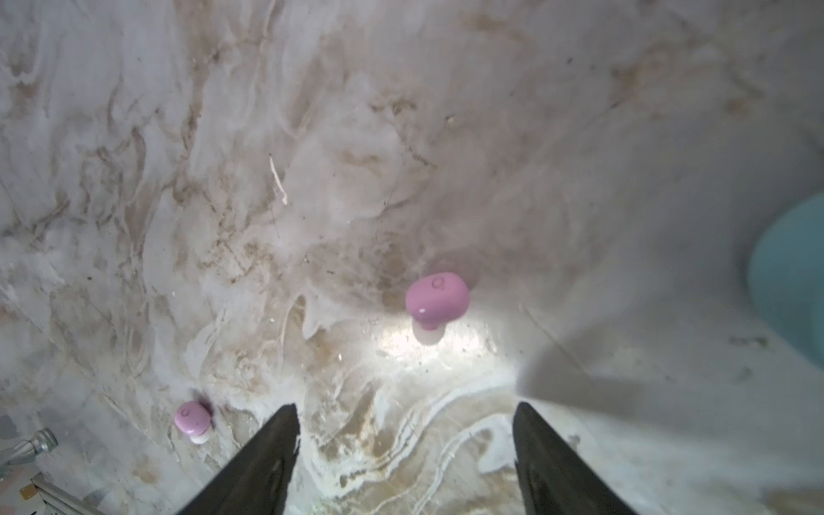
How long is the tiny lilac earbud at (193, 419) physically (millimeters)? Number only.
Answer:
27
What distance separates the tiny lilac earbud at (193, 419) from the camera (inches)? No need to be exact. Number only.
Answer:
7
